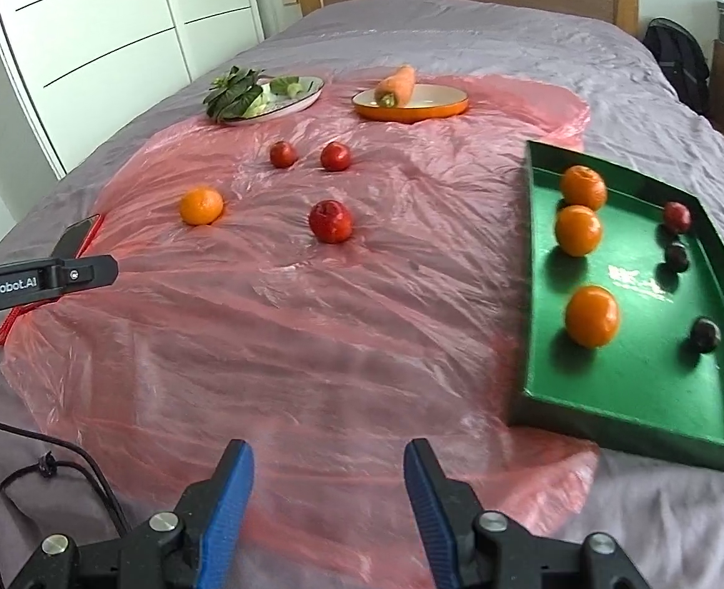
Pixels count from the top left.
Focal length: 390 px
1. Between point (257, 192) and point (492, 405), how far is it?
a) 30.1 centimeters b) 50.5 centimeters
a)
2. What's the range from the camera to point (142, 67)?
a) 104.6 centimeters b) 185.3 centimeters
a)
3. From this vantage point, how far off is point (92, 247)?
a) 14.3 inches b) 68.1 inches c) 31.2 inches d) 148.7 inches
a)
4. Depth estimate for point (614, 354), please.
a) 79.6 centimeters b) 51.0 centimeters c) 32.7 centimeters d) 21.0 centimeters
d)
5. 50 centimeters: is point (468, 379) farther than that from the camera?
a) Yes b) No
b)
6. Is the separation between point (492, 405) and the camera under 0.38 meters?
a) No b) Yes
b)
